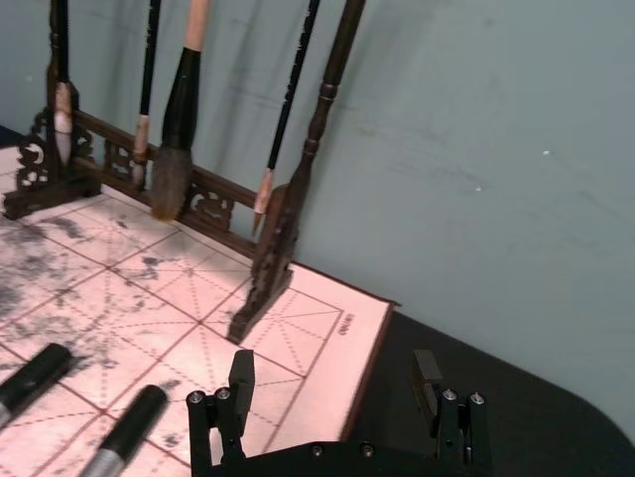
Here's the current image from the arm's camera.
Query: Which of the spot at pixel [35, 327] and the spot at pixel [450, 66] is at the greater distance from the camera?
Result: The spot at pixel [450, 66]
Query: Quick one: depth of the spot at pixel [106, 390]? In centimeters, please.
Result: 25.6 cm
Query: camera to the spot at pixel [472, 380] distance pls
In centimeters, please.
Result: 36.0 cm
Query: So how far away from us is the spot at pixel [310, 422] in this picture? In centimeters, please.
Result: 27.6 cm
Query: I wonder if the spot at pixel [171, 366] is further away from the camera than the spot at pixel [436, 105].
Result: Nope
